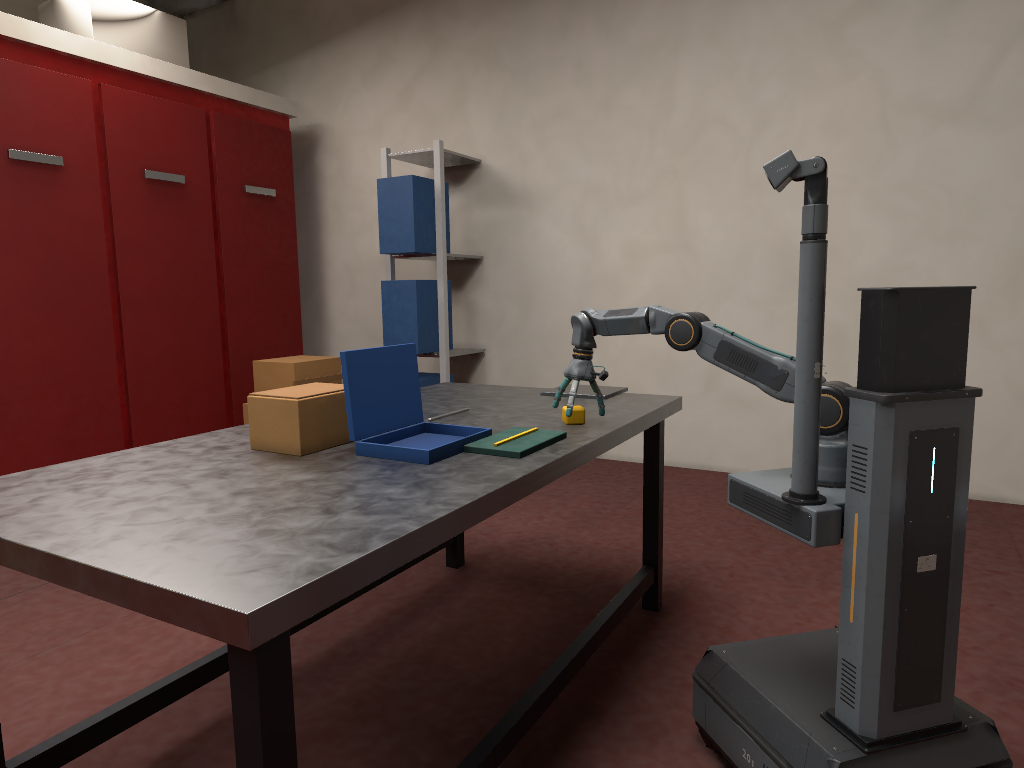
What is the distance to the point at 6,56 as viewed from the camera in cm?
378.9

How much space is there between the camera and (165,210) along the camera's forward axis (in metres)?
4.598

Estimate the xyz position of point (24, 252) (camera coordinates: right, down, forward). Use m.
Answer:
(-2.724, -0.735, 3.874)

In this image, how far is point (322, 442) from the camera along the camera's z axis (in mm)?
1738

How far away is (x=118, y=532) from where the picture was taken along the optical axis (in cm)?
115.9

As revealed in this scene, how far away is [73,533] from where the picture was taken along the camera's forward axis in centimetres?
115.8

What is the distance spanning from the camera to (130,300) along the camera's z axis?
442.0cm

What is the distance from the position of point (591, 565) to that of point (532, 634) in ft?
2.184

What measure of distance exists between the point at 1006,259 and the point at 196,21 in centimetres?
672.5

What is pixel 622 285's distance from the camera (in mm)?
4711

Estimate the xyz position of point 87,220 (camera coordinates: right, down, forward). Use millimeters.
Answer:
(-2549, -982, 4163)

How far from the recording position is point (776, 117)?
4.118m

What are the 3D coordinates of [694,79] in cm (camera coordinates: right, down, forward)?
(113.7, -189.7, 431.9)

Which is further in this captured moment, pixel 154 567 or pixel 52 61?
pixel 52 61

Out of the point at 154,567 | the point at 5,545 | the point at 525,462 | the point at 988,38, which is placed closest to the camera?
the point at 154,567

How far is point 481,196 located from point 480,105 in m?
0.648

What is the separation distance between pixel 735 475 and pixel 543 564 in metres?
1.524

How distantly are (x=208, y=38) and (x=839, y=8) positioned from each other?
17.510ft

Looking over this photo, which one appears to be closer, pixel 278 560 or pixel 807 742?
pixel 278 560

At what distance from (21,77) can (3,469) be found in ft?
7.100

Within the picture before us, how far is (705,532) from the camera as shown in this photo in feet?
11.193

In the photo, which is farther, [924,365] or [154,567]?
[924,365]

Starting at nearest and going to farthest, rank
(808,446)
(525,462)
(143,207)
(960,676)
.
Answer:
1. (808,446)
2. (525,462)
3. (960,676)
4. (143,207)
